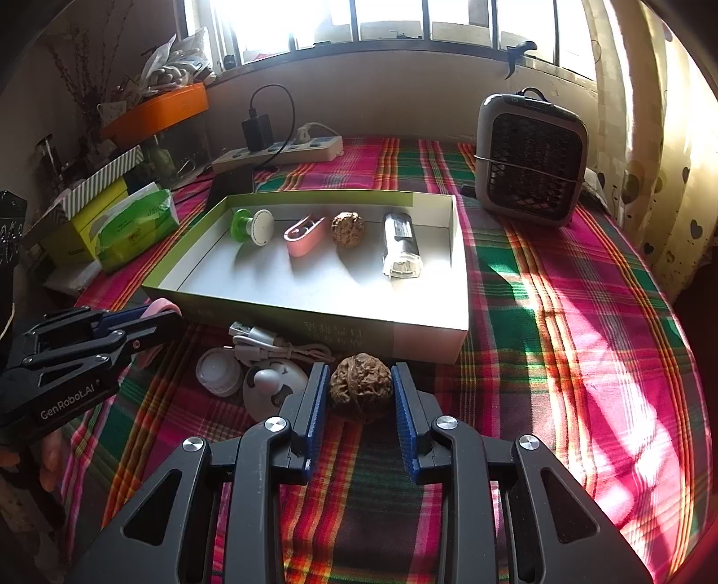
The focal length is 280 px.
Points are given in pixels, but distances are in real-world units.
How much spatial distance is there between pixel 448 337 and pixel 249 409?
11.5cm

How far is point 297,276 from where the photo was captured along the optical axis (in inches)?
8.64

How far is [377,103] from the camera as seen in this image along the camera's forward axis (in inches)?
18.05

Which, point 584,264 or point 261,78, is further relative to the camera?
point 261,78

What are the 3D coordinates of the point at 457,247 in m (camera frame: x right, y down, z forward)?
(0.072, -0.039, 0.188)

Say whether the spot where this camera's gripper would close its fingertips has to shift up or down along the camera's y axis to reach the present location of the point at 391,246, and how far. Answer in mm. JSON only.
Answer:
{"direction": "up", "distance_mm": 77}

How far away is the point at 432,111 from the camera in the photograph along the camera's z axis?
0.446 meters

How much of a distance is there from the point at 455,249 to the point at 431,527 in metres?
0.178

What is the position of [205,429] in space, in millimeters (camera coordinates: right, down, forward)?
(-93, 78, 138)

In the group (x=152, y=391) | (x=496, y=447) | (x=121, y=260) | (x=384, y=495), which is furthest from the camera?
(x=121, y=260)

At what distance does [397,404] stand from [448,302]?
0.348 ft

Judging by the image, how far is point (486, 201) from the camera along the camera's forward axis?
25.4 centimetres

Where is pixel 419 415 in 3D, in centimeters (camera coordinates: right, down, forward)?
(2.0, 3.7, 8.3)

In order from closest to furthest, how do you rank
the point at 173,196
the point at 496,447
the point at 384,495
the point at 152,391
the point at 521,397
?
the point at 496,447, the point at 384,495, the point at 521,397, the point at 152,391, the point at 173,196

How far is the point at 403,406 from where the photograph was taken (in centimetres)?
9.0

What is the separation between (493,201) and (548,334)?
6.06 inches

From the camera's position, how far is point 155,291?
176 mm

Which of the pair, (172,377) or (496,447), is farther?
(172,377)

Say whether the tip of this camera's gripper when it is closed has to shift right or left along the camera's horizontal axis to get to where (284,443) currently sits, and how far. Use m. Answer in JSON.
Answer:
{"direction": "left", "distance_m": 0.023}

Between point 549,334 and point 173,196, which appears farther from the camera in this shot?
point 173,196

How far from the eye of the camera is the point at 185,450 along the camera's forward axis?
0.194ft

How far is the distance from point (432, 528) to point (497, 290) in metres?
0.168

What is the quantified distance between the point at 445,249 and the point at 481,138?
0.409ft

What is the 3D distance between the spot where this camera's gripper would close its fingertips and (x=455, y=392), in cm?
5.9

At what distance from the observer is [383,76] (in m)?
0.412

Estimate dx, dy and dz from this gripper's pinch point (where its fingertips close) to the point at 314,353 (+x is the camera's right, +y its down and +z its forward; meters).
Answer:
(-0.025, -0.007, 0.024)

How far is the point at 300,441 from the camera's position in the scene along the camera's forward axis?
7.4 centimetres
